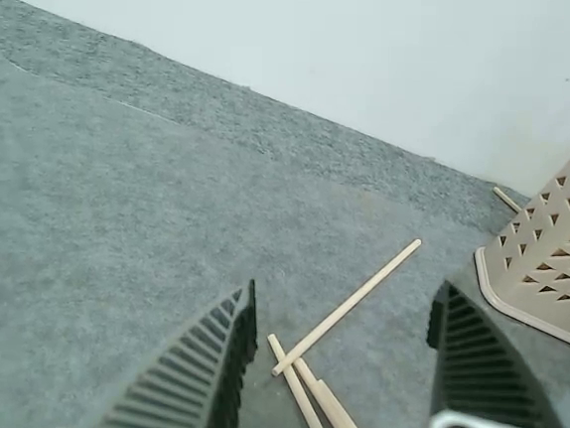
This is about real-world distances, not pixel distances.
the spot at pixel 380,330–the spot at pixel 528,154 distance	35 cm.
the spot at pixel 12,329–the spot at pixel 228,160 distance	14 cm.
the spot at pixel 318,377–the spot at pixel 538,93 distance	38 cm.
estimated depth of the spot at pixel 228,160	27 cm.
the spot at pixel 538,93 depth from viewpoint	44 cm.
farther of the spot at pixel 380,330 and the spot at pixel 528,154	The spot at pixel 528,154.
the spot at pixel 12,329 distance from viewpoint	17 cm.
